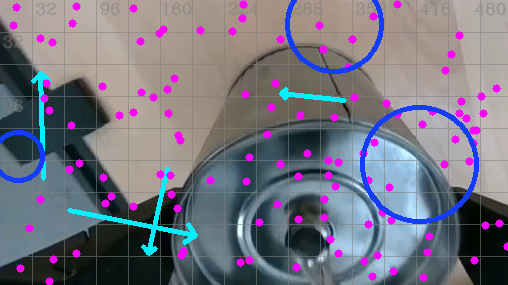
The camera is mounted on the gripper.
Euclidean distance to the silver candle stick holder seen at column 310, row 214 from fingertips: 2.2 cm
